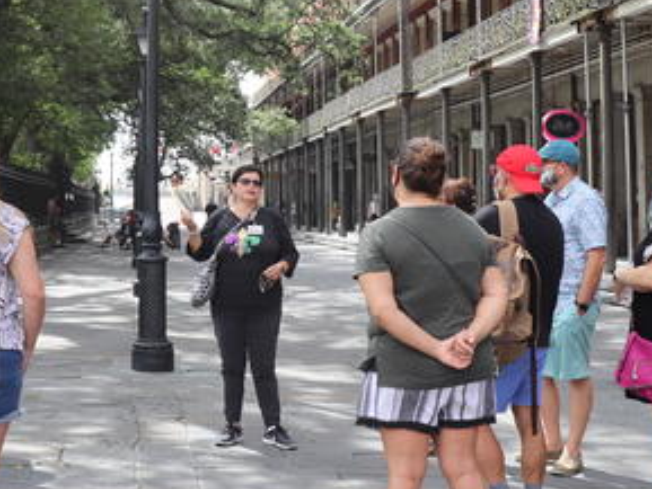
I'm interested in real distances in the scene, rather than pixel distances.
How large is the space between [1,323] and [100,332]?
965cm

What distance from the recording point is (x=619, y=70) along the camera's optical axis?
27819mm

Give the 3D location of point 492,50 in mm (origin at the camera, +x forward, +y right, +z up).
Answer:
(29100, 4000, 4662)

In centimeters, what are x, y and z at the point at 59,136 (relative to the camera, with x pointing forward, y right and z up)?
(3983, -888, 360)

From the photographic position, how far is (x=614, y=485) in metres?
6.58

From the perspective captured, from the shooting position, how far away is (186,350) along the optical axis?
12.3m

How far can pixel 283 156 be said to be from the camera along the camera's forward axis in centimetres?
7524

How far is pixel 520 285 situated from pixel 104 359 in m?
6.86

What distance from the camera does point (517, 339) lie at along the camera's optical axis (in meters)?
5.43

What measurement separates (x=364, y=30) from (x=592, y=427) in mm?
42353

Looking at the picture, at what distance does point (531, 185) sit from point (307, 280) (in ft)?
57.9

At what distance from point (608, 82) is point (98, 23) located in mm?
13034

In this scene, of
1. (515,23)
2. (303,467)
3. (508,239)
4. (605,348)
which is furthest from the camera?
(515,23)

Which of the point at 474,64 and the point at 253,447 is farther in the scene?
the point at 474,64

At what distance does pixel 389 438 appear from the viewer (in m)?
4.43

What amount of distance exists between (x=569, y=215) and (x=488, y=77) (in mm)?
22988

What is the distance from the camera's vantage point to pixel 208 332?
561 inches

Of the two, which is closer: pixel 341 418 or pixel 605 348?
pixel 341 418

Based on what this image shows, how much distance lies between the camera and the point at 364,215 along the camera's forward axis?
2127 inches

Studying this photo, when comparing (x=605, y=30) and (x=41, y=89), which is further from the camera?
(x=41, y=89)

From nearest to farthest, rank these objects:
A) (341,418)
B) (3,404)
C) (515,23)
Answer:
1. (3,404)
2. (341,418)
3. (515,23)

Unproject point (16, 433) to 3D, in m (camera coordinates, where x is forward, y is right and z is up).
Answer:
(7.68, -1.96, -1.20)

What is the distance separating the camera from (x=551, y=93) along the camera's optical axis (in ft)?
105
